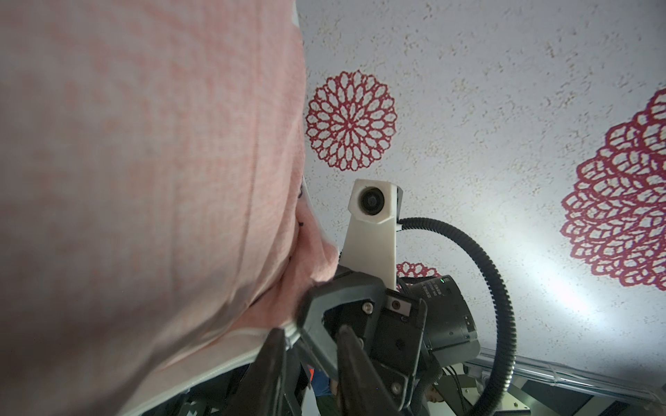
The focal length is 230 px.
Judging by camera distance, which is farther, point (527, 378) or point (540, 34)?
point (527, 378)

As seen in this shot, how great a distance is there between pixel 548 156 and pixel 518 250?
18.3 centimetres

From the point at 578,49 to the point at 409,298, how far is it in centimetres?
46.6

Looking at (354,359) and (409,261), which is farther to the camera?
(409,261)

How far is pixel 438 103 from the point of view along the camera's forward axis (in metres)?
0.409

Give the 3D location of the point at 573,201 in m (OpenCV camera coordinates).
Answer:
(0.467, -0.008, 0.428)

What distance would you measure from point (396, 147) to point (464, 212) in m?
0.188

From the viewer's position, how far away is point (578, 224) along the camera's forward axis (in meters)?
0.441

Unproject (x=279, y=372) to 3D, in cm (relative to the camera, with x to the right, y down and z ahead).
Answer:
(-1.3, 4.8, 7.1)

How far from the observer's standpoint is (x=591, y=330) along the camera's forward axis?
521 mm

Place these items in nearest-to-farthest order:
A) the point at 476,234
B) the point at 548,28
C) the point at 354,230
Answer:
the point at 354,230 < the point at 548,28 < the point at 476,234

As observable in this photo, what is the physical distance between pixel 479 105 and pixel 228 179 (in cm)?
47.8

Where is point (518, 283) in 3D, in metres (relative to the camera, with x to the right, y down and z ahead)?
(0.431, 0.159, 0.508)

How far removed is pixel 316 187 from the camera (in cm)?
50.8

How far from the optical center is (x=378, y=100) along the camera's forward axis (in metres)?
0.423

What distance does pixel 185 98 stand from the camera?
0.045m

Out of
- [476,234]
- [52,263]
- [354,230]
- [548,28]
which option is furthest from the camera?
[476,234]

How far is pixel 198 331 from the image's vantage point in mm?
82

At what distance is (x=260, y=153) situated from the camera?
6.5 cm

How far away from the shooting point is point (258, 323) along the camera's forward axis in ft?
0.337

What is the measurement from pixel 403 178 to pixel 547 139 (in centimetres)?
24.2

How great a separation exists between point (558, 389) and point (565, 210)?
17.75 inches

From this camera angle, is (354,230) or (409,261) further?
(409,261)
